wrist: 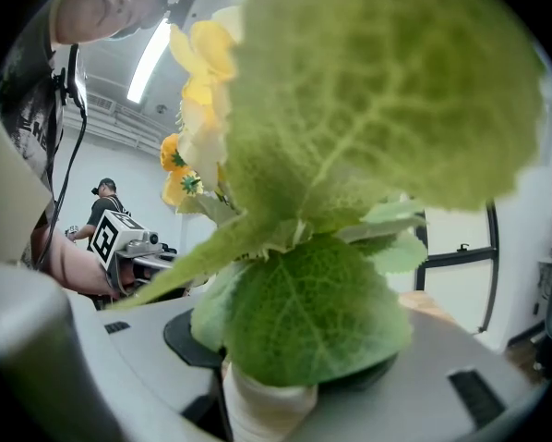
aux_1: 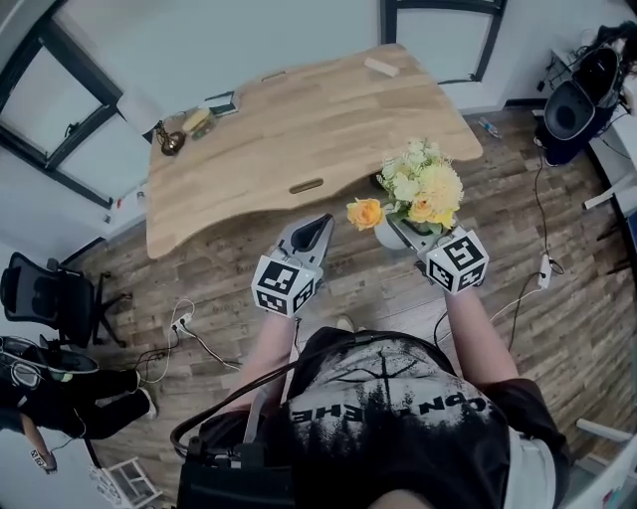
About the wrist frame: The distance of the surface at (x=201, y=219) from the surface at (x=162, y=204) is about 0.9 metres.
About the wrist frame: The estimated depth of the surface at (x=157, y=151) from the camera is 1.9 metres.
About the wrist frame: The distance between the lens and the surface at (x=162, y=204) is 2.1 metres.
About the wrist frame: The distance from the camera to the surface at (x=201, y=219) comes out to 2.2 metres.
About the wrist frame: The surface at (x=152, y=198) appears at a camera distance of 2.0 metres.
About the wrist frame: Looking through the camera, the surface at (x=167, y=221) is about 2.2 metres away.
